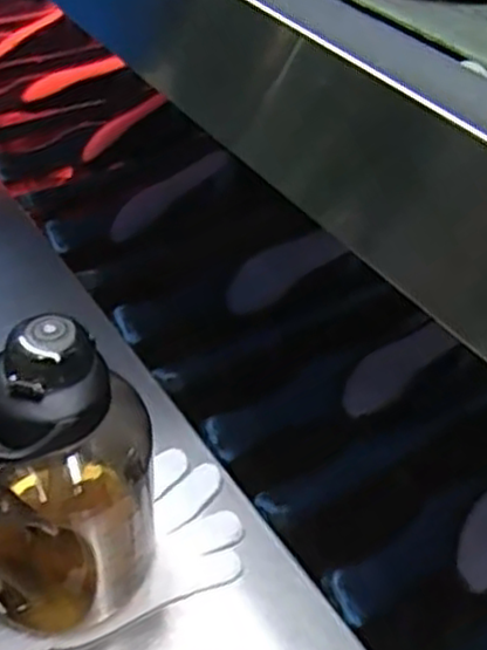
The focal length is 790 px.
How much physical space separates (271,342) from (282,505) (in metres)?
0.192

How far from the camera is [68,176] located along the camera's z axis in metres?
1.016

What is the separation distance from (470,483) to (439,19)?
0.440 meters

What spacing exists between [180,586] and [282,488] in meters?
0.153

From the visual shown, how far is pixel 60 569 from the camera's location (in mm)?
561

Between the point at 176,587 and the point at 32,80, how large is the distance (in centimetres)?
76.1

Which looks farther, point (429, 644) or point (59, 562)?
point (429, 644)

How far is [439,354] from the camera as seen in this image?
0.782 metres

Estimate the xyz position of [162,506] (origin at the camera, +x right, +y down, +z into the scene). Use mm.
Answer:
(-62, 139, 635)

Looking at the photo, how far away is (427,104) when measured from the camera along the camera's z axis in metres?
0.311

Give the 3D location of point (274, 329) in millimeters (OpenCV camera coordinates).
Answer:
(33, 4, 833)

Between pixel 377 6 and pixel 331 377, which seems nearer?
pixel 377 6

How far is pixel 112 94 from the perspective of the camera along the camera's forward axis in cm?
107.6

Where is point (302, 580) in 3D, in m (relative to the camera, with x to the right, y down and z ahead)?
(0.044, 0.186, 0.602)

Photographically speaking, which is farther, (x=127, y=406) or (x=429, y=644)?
(x=429, y=644)

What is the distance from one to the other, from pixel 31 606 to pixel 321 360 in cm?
36.5

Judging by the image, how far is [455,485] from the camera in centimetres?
70.1

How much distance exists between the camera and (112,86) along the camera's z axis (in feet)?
3.556

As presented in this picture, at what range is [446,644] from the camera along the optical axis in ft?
2.033

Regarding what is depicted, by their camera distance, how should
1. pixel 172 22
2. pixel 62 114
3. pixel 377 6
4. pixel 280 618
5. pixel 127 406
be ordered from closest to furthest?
pixel 377 6
pixel 127 406
pixel 280 618
pixel 172 22
pixel 62 114

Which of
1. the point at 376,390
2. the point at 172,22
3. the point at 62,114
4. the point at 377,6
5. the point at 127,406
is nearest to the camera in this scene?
the point at 377,6

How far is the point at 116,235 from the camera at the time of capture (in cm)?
91.5

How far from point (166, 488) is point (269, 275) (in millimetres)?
295
